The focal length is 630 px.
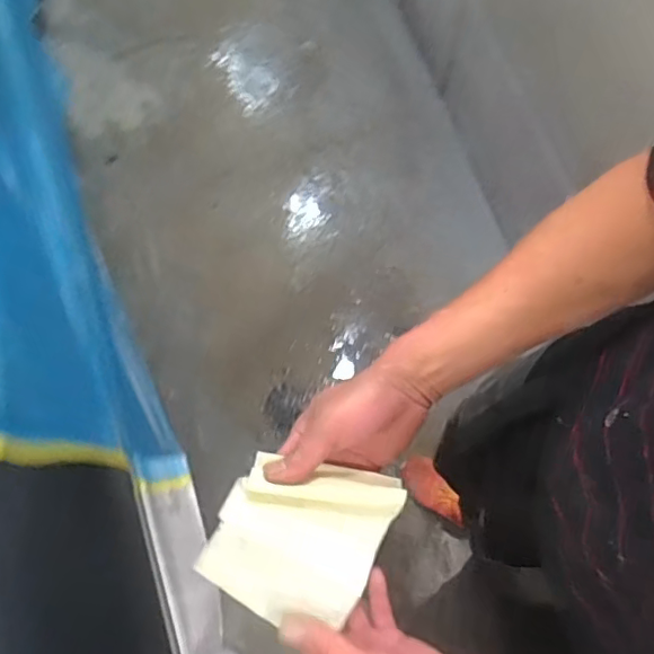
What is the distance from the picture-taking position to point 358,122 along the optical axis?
1.735m

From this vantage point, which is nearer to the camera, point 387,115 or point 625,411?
point 625,411

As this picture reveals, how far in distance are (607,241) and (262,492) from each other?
314 mm

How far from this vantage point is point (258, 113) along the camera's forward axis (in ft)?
5.884

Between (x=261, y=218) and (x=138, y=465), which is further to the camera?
(x=261, y=218)

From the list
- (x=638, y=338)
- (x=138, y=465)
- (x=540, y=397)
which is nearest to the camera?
(x=638, y=338)

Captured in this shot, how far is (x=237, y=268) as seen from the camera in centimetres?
166.2

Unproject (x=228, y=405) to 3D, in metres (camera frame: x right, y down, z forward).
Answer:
(-0.242, 0.192, 1.553)

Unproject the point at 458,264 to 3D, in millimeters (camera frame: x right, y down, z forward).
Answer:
(341, -162, 1643)

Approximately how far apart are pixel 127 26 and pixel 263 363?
106.9 centimetres

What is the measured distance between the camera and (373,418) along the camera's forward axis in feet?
1.593

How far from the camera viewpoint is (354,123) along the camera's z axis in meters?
1.741

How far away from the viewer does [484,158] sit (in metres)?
1.636

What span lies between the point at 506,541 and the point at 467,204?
4.041 ft

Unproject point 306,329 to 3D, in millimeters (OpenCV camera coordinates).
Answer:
(-54, 7, 1637)

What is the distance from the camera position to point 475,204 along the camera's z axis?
5.417 ft

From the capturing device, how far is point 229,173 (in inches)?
68.99

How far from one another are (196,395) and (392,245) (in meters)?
0.634

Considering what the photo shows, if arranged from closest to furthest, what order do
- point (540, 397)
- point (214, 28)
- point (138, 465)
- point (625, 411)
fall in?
point (625, 411)
point (540, 397)
point (138, 465)
point (214, 28)

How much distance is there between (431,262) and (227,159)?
2.067 feet

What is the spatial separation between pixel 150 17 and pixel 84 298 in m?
1.141

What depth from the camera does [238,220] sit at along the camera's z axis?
5.671 feet

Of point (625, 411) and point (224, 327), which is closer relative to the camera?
point (625, 411)
